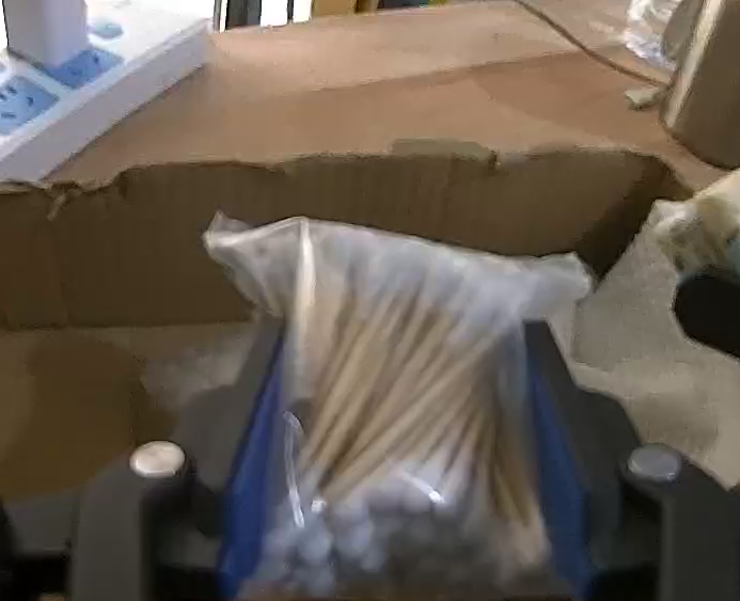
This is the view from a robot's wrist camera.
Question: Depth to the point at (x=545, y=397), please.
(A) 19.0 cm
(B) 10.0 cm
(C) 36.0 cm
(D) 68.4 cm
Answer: (B) 10.0 cm

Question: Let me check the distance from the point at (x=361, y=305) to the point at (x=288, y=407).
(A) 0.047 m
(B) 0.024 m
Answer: (B) 0.024 m

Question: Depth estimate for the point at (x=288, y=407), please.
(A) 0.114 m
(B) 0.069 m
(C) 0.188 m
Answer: (A) 0.114 m

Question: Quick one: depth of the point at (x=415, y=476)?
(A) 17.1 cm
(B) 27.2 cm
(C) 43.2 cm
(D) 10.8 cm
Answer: (D) 10.8 cm

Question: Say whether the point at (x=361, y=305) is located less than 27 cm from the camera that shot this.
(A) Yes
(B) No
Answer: (A) Yes

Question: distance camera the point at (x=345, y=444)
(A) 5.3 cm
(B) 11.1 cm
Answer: (B) 11.1 cm

